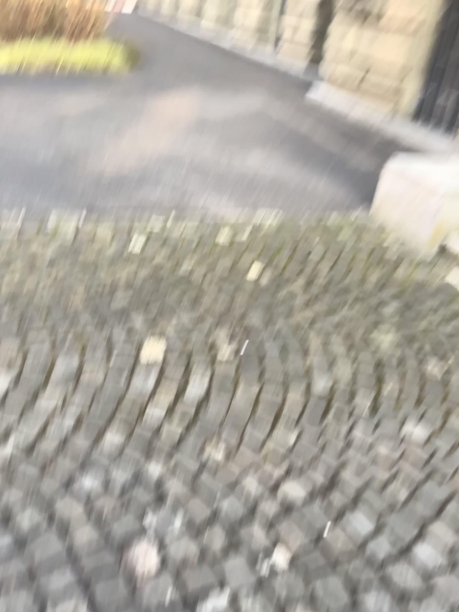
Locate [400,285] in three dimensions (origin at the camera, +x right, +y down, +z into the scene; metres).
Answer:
(0.89, -0.11, 2.75)

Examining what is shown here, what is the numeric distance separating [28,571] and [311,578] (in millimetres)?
739

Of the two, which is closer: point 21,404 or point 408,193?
point 21,404

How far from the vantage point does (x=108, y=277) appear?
101 inches

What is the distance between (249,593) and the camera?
1317 mm

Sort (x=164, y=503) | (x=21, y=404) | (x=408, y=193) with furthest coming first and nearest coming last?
(x=408, y=193), (x=21, y=404), (x=164, y=503)

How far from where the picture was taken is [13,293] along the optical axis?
2.35m

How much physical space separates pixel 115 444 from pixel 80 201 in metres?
2.85

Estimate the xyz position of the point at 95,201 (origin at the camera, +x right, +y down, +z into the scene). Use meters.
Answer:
(-1.06, -0.83, 4.17)

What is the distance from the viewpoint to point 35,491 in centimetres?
149

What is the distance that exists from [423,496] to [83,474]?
1040 mm

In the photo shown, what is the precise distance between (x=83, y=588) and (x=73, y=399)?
2.26 ft

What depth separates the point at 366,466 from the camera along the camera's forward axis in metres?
1.74

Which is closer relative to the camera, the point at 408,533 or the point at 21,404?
the point at 408,533

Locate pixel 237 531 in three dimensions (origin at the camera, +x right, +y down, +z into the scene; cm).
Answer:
(2, 63, 148)

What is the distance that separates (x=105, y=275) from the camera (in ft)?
8.40

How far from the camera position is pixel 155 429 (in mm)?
1750

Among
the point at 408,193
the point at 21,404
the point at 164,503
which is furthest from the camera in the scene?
the point at 408,193

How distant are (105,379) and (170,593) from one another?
32.4 inches

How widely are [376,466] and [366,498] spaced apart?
132 millimetres

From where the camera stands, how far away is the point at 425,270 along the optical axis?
2.78m

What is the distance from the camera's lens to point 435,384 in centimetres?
193
